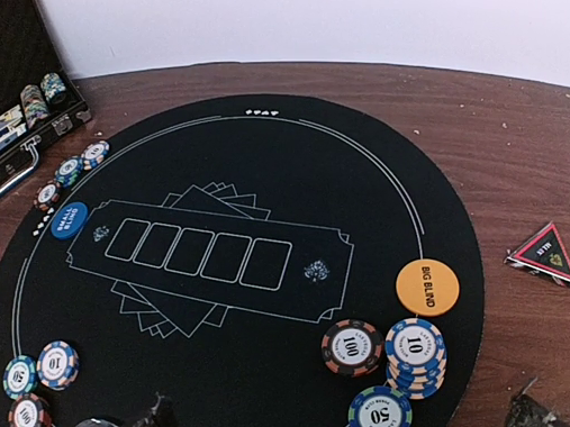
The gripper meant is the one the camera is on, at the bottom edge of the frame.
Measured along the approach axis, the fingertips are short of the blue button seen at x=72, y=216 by 25.0 centimeters.
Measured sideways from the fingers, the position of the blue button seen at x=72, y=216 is 28.2 centimeters to the left.
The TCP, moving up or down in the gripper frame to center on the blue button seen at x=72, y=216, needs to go 4.4 centimeters down.
